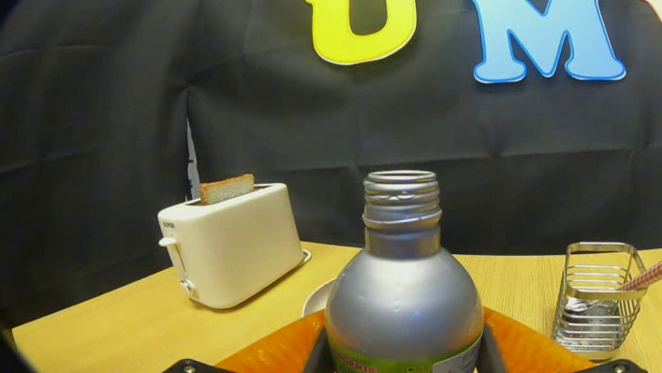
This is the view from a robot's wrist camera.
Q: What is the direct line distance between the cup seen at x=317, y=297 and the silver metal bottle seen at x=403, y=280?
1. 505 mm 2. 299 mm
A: 2
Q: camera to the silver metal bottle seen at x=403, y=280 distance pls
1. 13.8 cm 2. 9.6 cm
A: 2
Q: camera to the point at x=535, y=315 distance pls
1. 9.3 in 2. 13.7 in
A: 1
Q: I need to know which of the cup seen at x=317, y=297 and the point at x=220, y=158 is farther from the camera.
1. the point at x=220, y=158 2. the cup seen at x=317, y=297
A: 1
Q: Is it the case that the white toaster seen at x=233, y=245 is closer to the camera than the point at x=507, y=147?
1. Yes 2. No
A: 1
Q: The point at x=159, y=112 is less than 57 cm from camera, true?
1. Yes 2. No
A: 2
